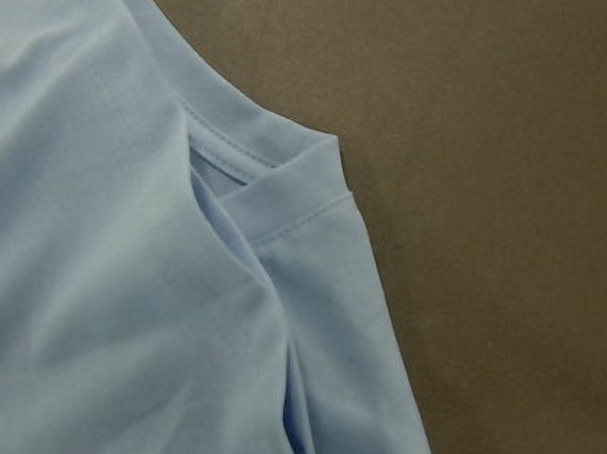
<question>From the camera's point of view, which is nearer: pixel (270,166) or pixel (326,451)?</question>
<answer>pixel (326,451)</answer>
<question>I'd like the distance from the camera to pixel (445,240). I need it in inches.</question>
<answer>7.5</answer>
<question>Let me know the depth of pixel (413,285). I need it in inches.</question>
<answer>7.4</answer>
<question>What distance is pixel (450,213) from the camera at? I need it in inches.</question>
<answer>7.6</answer>
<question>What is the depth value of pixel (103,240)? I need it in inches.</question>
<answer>8.0</answer>
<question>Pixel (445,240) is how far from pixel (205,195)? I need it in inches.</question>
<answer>2.8</answer>
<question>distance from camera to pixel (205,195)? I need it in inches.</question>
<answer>7.9</answer>
